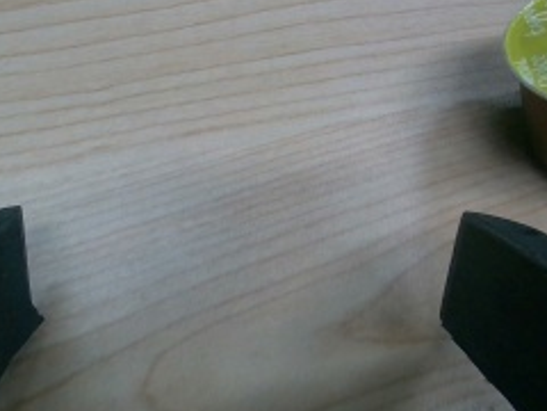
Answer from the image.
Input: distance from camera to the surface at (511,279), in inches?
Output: 3.3 inches
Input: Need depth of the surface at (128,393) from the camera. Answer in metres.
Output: 0.092 metres
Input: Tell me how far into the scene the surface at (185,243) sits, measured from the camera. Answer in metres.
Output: 0.109 metres
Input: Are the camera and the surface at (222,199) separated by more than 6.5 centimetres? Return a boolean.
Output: true
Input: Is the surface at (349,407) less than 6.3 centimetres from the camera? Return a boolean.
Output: false
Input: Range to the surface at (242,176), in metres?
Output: 0.120 metres
